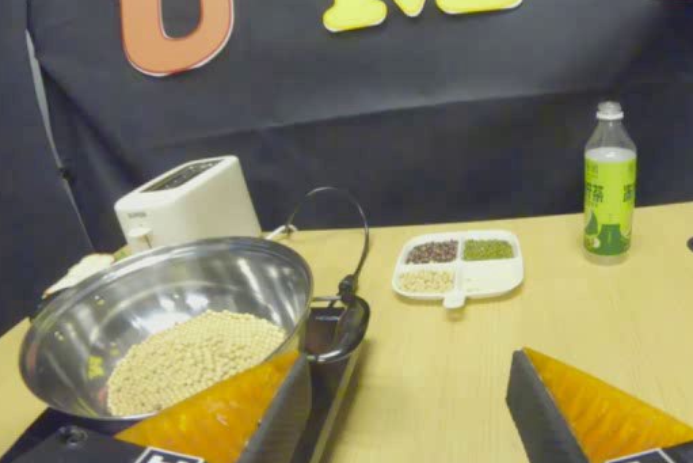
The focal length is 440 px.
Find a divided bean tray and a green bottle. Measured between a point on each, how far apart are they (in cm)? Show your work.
Divided bean tray: pixel (484, 277), depth ≈ 49.9 cm
Green bottle: pixel (610, 151), depth ≈ 45.4 cm
Difference across the image ≈ 21.7 cm
Depth difference = 49.9 - 45.4 = 4.5 cm
Total distance = √(difference across the image² + depth difference²) = √(21.7² + 4.5²) = 22.2 cm
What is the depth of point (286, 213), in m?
0.856
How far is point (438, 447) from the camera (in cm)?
28.3
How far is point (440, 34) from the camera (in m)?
0.724
